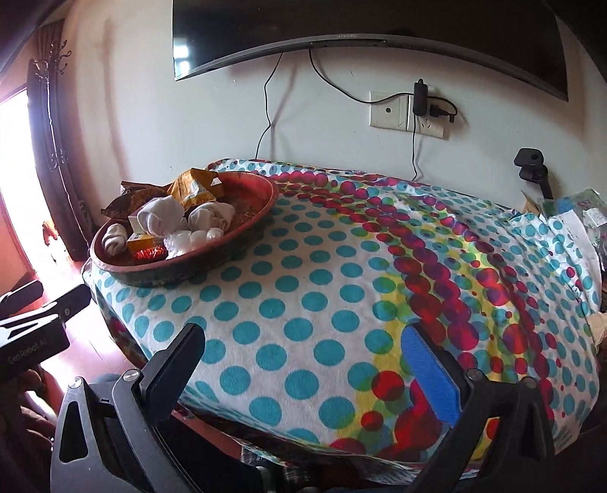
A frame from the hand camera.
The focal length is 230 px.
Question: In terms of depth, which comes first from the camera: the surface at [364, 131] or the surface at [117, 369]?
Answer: The surface at [364, 131]

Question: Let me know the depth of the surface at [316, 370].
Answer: Roughly 16.2 centimetres

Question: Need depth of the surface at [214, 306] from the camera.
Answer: Roughly 21.6 centimetres

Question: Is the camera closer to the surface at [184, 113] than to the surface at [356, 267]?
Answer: Nope

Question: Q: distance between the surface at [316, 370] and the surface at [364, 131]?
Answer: Roughly 50.6 centimetres

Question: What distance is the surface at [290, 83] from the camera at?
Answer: Roughly 46.2 centimetres

